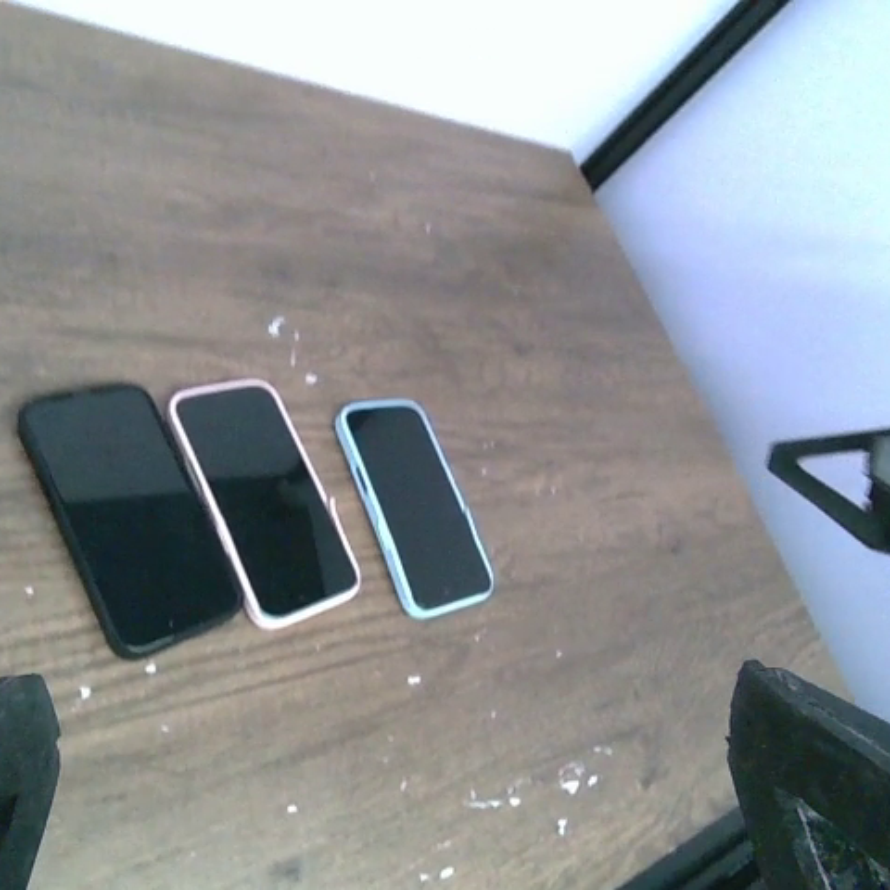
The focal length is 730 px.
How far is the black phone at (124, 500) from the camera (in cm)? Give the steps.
Actual size ≈ 15.0 cm
Opposite edges: (77, 390), (184, 637)
Apparent size = √((184 − 77)² + (637 − 390)²) = 269 px
Distance from the camera = focal length × actual size / apparent size = 730 × 15.0 / 269 = 40.7 cm
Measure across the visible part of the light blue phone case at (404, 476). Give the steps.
Actual size ≈ 15.8 cm
Opposite edges: (375, 399), (455, 610)
Apparent size = √((455 − 375)² + (610 − 399)²) = 226 px
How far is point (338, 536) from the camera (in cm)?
45.1
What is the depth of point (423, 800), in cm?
41.2
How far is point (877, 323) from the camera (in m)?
0.697
